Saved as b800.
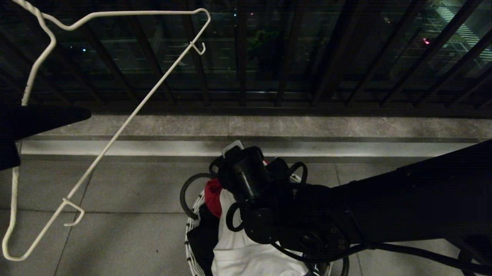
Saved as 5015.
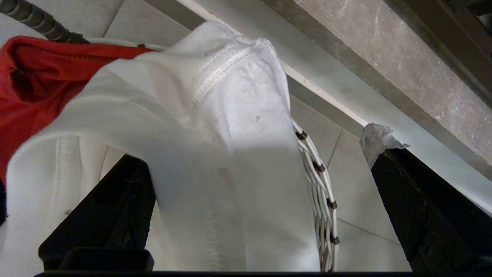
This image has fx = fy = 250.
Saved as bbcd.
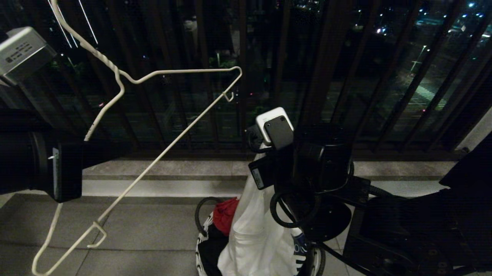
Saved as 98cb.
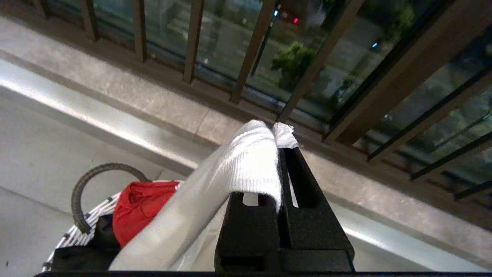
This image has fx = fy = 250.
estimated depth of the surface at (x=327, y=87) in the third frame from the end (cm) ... 54
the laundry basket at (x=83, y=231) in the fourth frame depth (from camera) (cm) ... 41
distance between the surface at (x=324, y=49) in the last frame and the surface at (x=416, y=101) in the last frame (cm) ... 23
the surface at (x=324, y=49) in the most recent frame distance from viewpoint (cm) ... 47
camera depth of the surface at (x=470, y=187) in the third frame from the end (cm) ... 75
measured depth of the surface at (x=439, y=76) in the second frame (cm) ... 41
